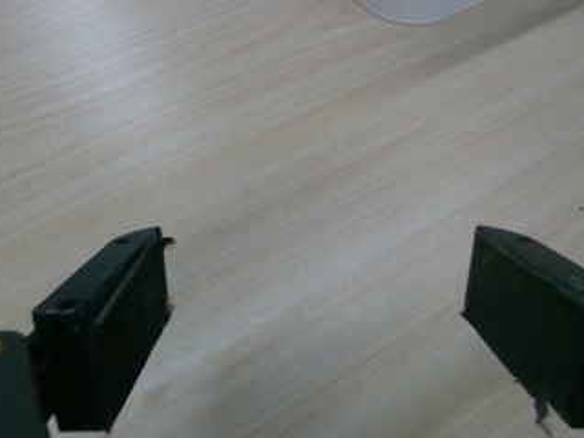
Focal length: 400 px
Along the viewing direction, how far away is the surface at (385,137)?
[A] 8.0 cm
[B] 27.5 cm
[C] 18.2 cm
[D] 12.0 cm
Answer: [C]
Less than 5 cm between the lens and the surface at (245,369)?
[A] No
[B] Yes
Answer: [A]
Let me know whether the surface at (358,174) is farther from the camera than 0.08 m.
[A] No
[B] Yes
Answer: [B]
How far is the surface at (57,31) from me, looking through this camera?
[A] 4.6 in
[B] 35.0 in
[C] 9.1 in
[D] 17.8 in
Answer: [C]
